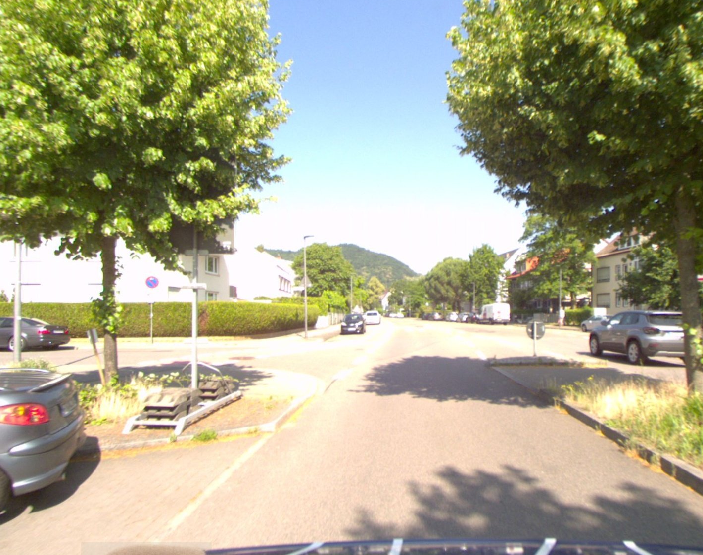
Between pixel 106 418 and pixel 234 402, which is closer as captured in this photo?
pixel 106 418

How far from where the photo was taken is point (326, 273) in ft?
210

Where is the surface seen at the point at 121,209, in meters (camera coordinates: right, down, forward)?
(-2.93, -0.85, 6.32)

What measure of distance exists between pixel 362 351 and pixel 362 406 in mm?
9982

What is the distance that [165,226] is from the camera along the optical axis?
6476 millimetres

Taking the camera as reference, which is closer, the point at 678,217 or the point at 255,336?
the point at 678,217

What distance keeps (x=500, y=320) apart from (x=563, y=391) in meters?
43.3

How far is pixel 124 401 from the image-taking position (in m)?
6.15

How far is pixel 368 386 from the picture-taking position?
9827 mm

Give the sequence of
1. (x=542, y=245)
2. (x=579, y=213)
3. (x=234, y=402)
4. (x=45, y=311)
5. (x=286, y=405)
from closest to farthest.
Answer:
(x=579, y=213) → (x=234, y=402) → (x=286, y=405) → (x=45, y=311) → (x=542, y=245)

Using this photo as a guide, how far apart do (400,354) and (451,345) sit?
6.24 meters

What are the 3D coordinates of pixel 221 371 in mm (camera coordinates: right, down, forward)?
(-3615, 2736, 13185)

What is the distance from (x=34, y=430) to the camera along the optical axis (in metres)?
3.75

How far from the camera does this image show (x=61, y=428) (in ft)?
13.8

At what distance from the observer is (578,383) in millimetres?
9587

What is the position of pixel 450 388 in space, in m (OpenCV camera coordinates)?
(2.26, 2.47, 9.70)

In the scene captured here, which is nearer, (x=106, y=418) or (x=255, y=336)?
(x=106, y=418)

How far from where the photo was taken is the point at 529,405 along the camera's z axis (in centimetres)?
759

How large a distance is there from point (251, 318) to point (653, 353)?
17.7 m

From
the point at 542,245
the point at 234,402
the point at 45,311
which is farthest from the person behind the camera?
the point at 542,245

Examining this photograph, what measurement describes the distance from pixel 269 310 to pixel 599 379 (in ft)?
57.0

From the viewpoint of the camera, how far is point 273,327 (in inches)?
984

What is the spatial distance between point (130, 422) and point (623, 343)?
12076mm
